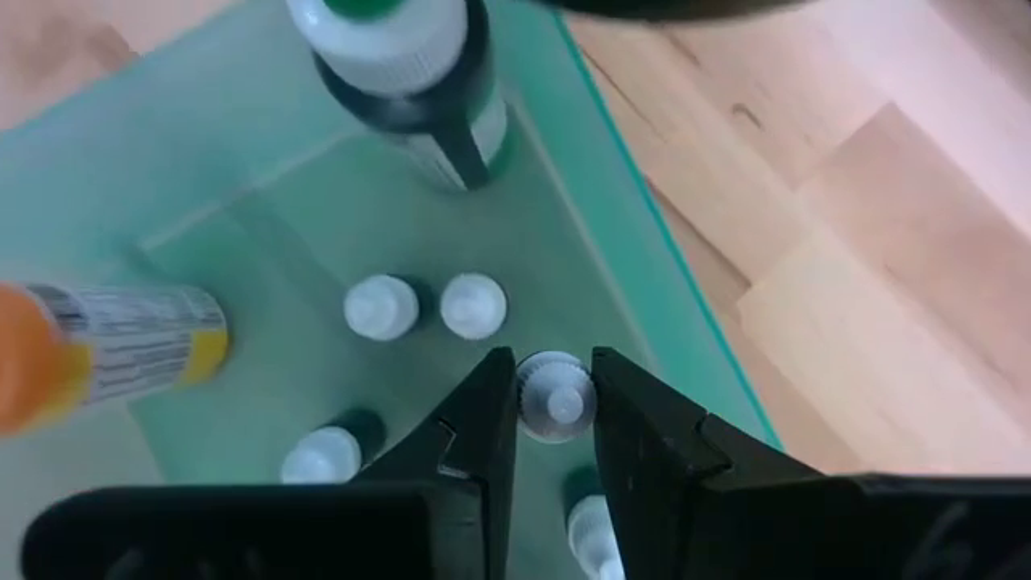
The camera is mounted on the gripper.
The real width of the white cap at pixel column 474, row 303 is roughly 1.7 centimeters.
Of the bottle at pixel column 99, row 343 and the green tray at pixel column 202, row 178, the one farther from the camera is the green tray.
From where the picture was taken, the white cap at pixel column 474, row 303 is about 13.4 centimeters away.
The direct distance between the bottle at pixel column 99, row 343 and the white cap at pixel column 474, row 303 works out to 9.0 centimeters.
